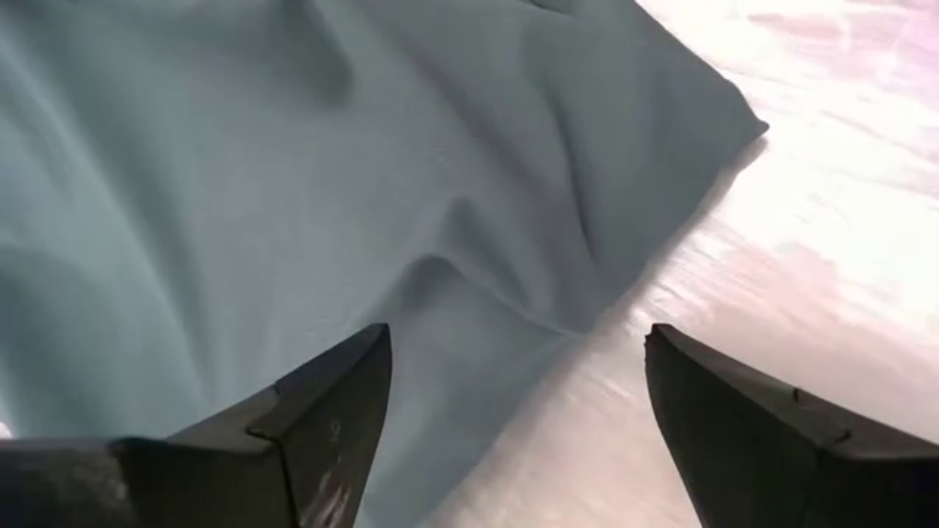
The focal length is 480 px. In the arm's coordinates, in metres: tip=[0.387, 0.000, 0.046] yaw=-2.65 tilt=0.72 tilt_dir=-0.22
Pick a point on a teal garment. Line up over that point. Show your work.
Teal garment: at (301, 169)
Spot straight below the gripper: (581, 336)
Gap right in the image ≈ -0.096 m
Gap up in the image ≈ 0.060 m
Image right, in the arm's axes = (cos(yaw), sin(yaw)) = (cos(-2.65), sin(-2.65)) = (-0.882, -0.472)
Image up, in the arm's axes = (-sin(yaw), cos(yaw)) = (0.472, -0.882)
Move = gap right · image right + gap up · image up = -0.096 · (-0.882, -0.472) + 0.060 · (0.472, -0.882) = (0.113, -0.008) m
Target = tip + move = (0.387, 0.000) + (0.113, -0.008) = (0.500, -0.008) m
Distance to move = √(0.113² + (-0.008)²) = 0.113 m
Already lined up (within 0.02 m)? 0.113 ≥ 0.02, so no
